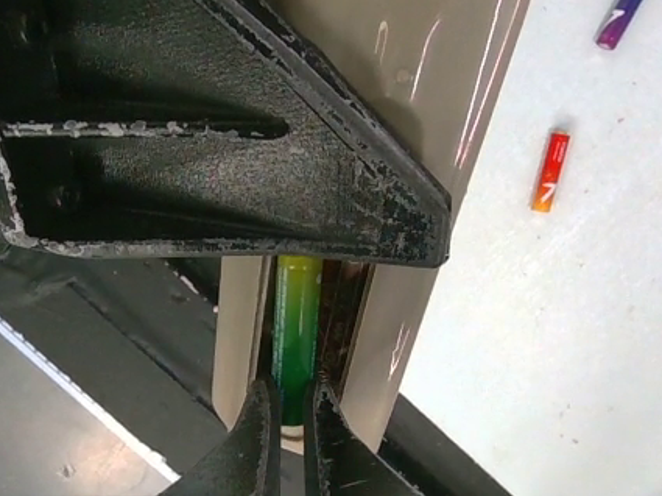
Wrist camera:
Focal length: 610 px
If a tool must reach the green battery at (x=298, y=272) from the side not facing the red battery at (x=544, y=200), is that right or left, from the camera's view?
Left
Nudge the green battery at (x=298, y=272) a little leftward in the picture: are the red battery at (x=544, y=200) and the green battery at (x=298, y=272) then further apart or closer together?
Further apart
